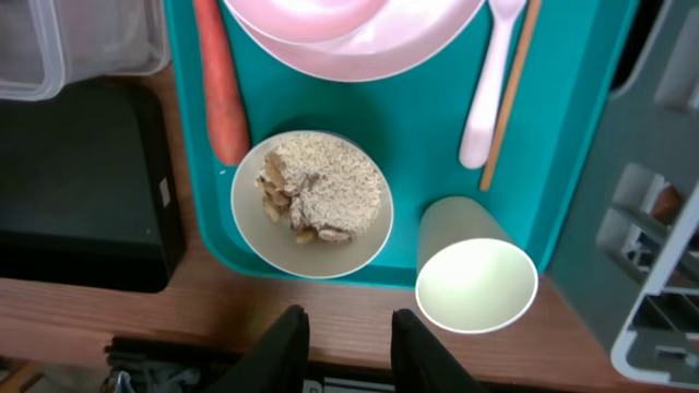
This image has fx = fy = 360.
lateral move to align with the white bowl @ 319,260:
1.0 inches to the left
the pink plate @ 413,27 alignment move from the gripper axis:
1.7 inches to the right / 2.8 inches up
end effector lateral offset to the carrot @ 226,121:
3.5 inches to the left
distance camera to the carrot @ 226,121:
10.1 inches
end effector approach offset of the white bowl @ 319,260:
6.5 inches
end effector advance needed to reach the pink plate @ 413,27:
7.5 inches
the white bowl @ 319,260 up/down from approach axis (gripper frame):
3.9 inches down
